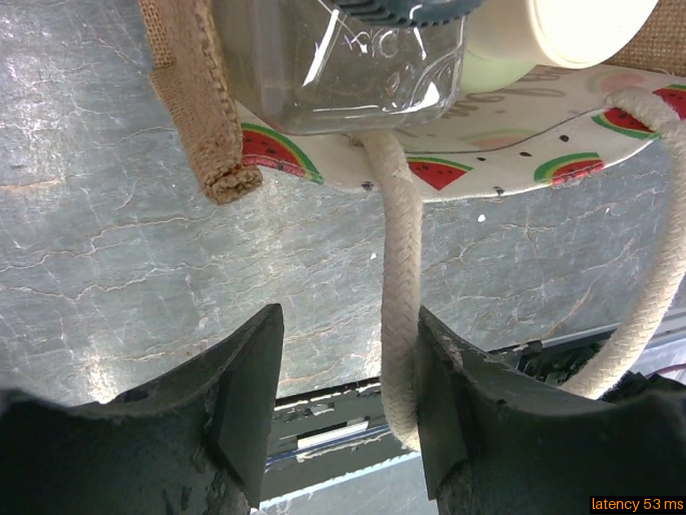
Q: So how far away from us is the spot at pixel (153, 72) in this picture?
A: roughly 194 mm
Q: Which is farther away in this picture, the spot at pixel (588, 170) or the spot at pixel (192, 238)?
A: the spot at pixel (192, 238)
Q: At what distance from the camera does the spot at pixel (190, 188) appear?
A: roughly 233 mm
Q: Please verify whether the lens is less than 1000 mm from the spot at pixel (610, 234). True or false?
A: true
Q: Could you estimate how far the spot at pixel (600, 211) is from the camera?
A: roughly 398 mm
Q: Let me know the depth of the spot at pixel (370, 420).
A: roughly 398 mm
